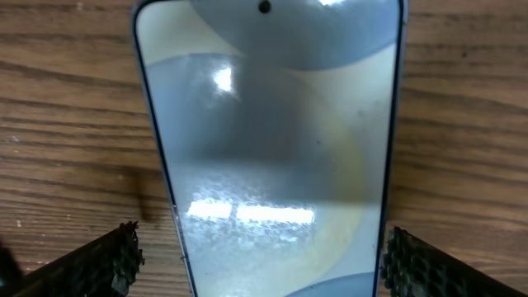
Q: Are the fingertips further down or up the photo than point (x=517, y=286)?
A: up
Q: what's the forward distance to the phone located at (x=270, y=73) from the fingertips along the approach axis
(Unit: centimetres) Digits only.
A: 1.1
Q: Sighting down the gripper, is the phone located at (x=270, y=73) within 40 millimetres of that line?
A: no
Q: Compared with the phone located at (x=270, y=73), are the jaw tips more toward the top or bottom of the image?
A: bottom
